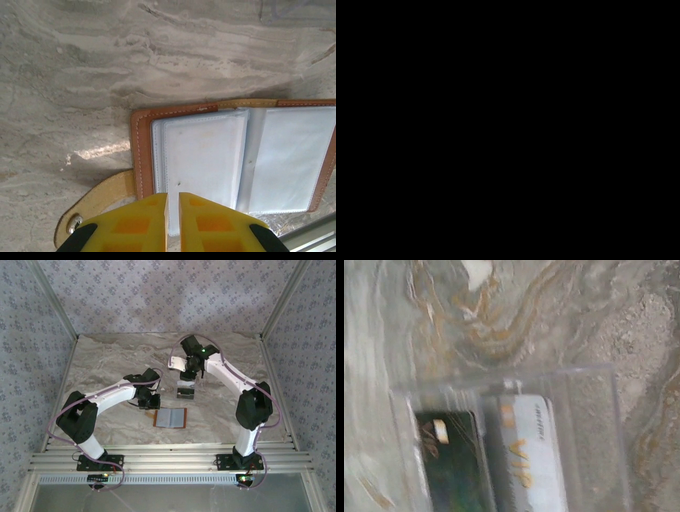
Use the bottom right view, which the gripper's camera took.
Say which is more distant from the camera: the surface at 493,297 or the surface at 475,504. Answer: surface at 493,297
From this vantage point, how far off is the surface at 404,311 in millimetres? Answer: 222
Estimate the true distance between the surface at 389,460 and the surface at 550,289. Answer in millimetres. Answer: 144
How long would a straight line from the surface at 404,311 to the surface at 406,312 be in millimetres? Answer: 1
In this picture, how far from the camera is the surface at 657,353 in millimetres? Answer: 238
